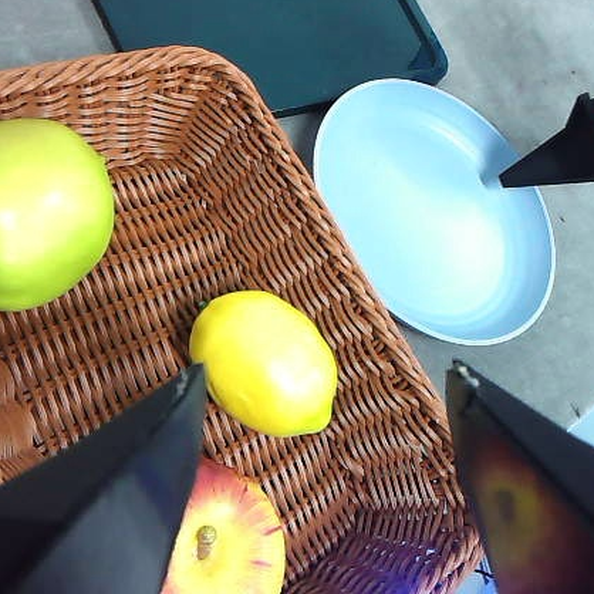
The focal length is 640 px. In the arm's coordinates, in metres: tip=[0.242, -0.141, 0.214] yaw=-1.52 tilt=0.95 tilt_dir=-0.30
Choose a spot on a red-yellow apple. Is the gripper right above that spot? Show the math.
Red-yellow apple: pixel (225, 544)
Where the gripper would land: (128, 515)
Gap right in the image ≈ 0.023 m
Gap up in the image ≈ -0.018 m
Image right, in the arm's axes = (cos(yaw), sin(yaw)) = (cos(-1.52), sin(-1.52)) = (0.051, -0.999)
Image up, in the arm's axes = (-sin(yaw), cos(yaw)) = (0.999, 0.051)
Move = gap right × image right + gap up × image up = 0.023 × (0.051, -0.999) + (-0.018) × (0.999, 0.051) = (-0.017, -0.024) m
Goal = tip + move = (0.242, -0.141) + (-0.017, -0.024) = (0.225, -0.165) m
Distance to move = √((-0.017)² + (-0.024)²) = 0.029 m
Lined up (within 0.02 m)? 0.029 ≥ 0.02, so no
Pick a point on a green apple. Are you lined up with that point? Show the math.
Green apple: pixel (16, 212)
Where the gripper would land: (128, 515)
Gap right in the image ≈ -0.071 m
Gap up in the image ≈ 0.093 m
Image right, in the arm's axes = (cos(yaw), sin(yaw)) = (cos(-1.52), sin(-1.52)) = (0.051, -0.999)
Image up, in the arm's axes = (-sin(yaw), cos(yaw)) = (0.999, 0.051)
Move = gap right × image right + gap up × image up = -0.071 × (0.051, -0.999) + 0.093 × (0.999, 0.051) = (0.089, 0.076) m
Goal = tip + move = (0.242, -0.141) + (0.089, 0.076) = (0.331, -0.065) m
Distance to move = √(0.089² + 0.076²) = 0.117 m
Lined up (within 0.02 m)? 0.117 ≥ 0.02, so no
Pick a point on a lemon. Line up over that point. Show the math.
Lemon: pixel (265, 361)
Where the gripper would land: (128, 515)
Gap right in the image ≈ 0.038 m
Gap up in the image ≈ 0.056 m
Image right, in the arm's axes = (cos(yaw), sin(yaw)) = (cos(-1.52), sin(-1.52)) = (0.051, -0.999)
Image up, in the arm's axes = (-sin(yaw), cos(yaw)) = (0.999, 0.051)
Move = gap right × image right + gap up × image up = 0.038 × (0.051, -0.999) + 0.056 × (0.999, 0.051) = (0.058, -0.035) m
Goal = tip + move = (0.242, -0.141) + (0.058, -0.035) = (0.300, -0.176) m
Distance to move = √(0.058² + (-0.035)²) = 0.068 m
Lined up before moving (within 0.02 m)? 0.068 ≥ 0.02, so no
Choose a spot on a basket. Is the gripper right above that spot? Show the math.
Basket: pixel (216, 182)
Where the gripper would land: (128, 515)
Gap right in the image ≈ 0.018 m
Gap up in the image ≈ 0.174 m
Image right, in the arm's axes = (cos(yaw), sin(yaw)) = (cos(-1.52), sin(-1.52)) = (0.051, -0.999)
Image up, in the arm's axes = (-sin(yaw), cos(yaw)) = (0.999, 0.051)
Move = gap right × image right + gap up × image up = 0.018 × (0.051, -0.999) + 0.174 × (0.999, 0.051) = (0.175, -0.009) m
Goal = tip + move = (0.242, -0.141) + (0.175, -0.009) = (0.417, -0.150) m
Distance to move = √(0.175² + (-0.009)²) = 0.175 m
Lined up (within 0.02 m)? 0.175 ≥ 0.02, so no
